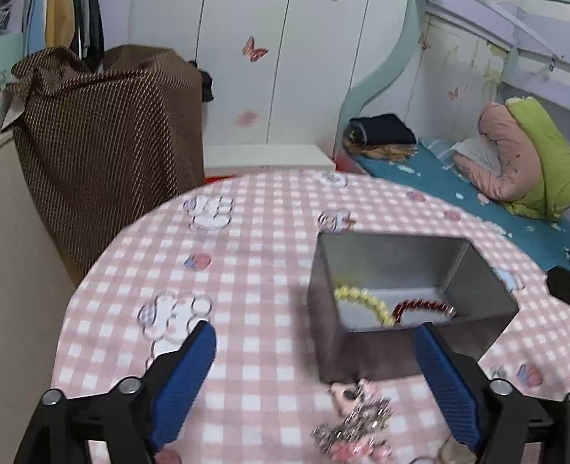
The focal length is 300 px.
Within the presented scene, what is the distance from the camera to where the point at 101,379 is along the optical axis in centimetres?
17.0

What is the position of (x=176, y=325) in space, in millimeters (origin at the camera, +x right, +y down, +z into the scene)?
(-88, 73, 222)

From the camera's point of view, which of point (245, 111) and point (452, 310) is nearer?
point (452, 310)

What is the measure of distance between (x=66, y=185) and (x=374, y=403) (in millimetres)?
903

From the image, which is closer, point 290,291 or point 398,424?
point 398,424

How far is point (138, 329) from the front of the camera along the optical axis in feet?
0.697

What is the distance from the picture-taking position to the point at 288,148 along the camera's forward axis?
4.915ft

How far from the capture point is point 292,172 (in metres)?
0.475

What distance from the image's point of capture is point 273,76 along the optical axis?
1.340 metres

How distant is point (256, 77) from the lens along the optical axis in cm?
133.1

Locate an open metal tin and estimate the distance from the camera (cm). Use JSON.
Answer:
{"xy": [394, 268], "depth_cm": 25.5}

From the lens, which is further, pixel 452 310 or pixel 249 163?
pixel 249 163

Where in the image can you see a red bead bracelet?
(423, 305)

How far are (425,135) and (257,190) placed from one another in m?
1.639

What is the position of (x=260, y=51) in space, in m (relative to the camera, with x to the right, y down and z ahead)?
(-0.139, -0.863, 1.256)

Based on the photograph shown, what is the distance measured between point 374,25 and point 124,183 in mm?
1386

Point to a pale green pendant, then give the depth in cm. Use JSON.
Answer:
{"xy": [455, 454], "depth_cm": 13.2}

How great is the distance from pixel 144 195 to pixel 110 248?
0.479m

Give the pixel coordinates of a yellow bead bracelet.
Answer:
[364,300]

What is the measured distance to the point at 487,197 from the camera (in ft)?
3.990

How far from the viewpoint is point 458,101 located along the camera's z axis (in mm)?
1547

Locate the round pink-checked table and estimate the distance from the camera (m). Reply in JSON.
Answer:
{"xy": [242, 283], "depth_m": 0.268}
